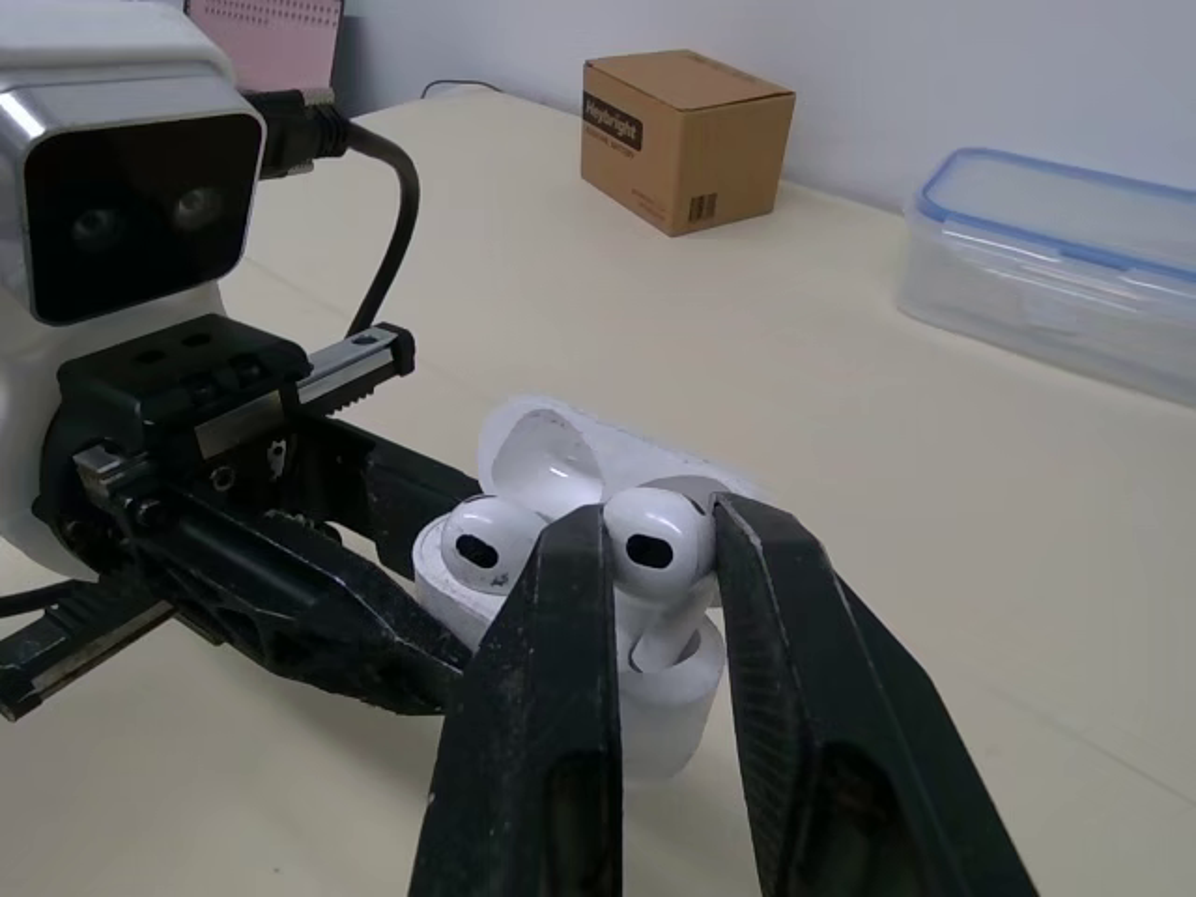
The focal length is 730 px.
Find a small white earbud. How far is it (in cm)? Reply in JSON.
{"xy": [488, 537], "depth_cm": 10.7}
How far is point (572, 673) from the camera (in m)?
0.064
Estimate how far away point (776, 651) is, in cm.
6.7
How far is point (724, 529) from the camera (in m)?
0.091
